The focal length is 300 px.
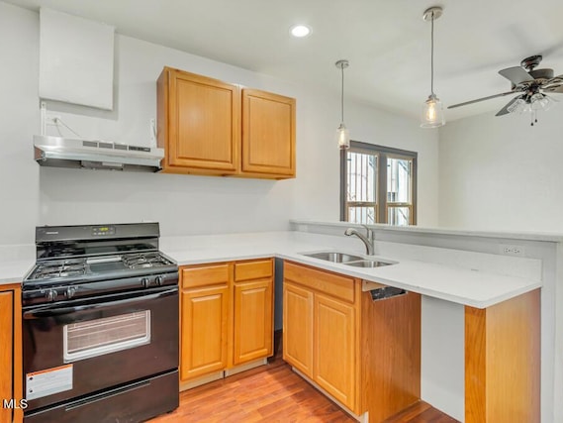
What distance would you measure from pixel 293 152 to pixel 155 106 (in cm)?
127

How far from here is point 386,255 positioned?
2.32 meters

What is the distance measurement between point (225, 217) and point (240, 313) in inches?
37.7

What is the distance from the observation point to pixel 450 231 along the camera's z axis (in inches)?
75.8

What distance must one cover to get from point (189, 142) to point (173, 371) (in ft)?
5.33

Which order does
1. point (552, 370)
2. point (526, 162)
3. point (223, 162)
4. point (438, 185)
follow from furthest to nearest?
point (438, 185)
point (526, 162)
point (223, 162)
point (552, 370)

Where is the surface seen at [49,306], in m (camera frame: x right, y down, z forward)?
(-1.22, 0.50, 1.56)

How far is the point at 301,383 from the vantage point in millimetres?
2228

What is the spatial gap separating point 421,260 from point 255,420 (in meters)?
1.48

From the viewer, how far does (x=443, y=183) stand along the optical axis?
201 inches

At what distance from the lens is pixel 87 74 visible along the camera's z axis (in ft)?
7.11

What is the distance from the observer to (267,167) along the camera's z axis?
274 centimetres

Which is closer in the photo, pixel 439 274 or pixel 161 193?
pixel 439 274

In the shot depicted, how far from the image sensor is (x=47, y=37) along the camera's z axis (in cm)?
203

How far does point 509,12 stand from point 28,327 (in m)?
3.59

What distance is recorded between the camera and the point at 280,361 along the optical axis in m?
2.57

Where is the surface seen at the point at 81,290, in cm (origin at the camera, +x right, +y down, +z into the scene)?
(-110, 43, 162)

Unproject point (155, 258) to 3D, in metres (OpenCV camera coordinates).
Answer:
(-0.92, 0.34, 2.19)

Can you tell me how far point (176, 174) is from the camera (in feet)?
8.61

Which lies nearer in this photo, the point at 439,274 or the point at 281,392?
the point at 439,274

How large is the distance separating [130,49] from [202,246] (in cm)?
173

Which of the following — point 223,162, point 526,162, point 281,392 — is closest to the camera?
point 281,392
